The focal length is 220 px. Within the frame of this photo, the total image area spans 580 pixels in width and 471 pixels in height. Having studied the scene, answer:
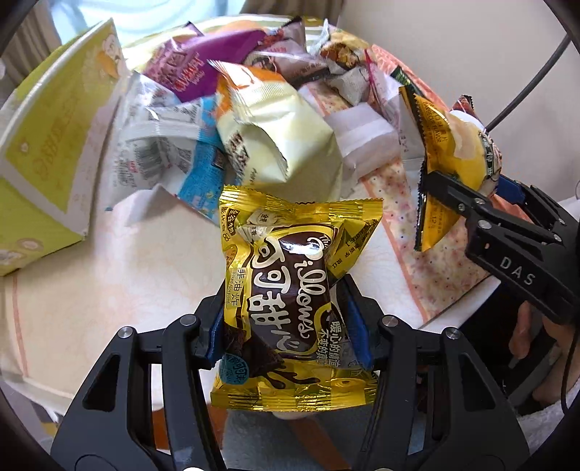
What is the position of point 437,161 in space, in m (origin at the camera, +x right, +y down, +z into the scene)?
(0.121, -0.051, 0.150)

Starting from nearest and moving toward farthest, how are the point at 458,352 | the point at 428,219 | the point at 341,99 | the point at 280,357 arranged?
the point at 458,352 < the point at 280,357 < the point at 428,219 < the point at 341,99

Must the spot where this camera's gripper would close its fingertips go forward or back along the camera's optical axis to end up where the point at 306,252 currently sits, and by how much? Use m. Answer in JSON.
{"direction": "back", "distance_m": 0.044}

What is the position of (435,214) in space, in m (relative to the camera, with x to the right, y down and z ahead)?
(0.118, -0.007, 0.155)

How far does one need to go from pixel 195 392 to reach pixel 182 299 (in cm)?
9.7

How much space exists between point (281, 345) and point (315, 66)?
196 mm

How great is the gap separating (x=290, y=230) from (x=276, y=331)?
0.041m

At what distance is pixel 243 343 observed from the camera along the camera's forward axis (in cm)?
7.8

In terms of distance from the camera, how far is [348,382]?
0.251 ft

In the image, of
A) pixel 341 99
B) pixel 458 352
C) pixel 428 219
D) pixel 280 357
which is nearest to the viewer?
pixel 458 352

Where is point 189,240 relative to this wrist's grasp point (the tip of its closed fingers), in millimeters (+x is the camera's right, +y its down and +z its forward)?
(-71, -23, 16)

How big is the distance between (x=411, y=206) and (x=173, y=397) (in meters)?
0.217

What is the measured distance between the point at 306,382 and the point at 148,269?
0.416ft

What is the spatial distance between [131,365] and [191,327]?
28mm

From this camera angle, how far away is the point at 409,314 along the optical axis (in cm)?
14.6

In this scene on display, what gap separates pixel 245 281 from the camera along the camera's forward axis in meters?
0.085

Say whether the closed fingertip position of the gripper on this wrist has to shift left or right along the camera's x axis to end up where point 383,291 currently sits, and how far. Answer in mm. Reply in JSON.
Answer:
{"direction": "right", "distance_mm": 69}

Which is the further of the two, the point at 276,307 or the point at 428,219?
the point at 428,219

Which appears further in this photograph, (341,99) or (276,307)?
(341,99)

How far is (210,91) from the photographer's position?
15.2 centimetres

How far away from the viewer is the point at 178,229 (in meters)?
0.149

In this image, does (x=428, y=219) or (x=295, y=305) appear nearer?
(x=295, y=305)

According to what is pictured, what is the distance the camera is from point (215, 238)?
150 mm

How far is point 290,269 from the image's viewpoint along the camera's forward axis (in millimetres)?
84

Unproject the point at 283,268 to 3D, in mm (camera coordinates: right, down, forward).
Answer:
(-3, 17, 84)

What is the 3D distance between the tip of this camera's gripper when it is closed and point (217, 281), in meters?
0.048

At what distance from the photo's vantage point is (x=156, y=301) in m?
0.126
